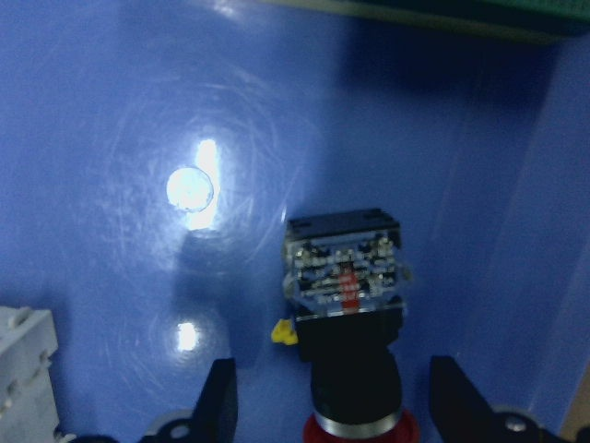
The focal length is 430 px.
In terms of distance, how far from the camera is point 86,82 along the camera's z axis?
0.134 meters

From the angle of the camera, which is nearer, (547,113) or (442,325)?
(547,113)

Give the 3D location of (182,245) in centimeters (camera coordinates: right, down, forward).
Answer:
(-4.0, 0.8, 14.8)

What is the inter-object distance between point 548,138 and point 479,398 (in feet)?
0.275

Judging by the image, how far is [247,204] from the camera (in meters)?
0.145

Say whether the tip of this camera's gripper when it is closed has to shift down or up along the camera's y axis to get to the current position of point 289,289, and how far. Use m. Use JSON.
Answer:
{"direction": "up", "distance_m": 0.038}

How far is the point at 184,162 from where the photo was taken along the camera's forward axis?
0.141 meters

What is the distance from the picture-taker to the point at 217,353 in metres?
0.159

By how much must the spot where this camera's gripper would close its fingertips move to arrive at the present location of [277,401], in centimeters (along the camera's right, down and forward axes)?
(-2.0, 1.1, 0.5)

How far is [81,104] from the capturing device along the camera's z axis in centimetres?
13.5

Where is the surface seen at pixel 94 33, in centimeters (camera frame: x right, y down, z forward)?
(-6.2, -5.8, 13.0)

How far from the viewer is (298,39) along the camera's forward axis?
0.434 ft

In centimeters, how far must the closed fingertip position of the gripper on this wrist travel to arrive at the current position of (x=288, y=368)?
1.6

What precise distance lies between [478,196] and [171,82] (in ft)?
0.352

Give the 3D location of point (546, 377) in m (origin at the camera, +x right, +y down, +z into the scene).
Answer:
(0.080, 0.050, 0.138)

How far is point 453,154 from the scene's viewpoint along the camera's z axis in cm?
14.2

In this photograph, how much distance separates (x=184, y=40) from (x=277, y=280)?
8.4 cm

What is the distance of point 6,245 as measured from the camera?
0.146m

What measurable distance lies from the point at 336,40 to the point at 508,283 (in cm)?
10.0

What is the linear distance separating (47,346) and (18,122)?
0.251ft

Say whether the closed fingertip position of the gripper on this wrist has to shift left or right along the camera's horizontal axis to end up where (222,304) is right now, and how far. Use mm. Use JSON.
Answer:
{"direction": "left", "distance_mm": 39}

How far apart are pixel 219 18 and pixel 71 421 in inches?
6.14

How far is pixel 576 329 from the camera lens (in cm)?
13.2

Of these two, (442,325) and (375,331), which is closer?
(375,331)
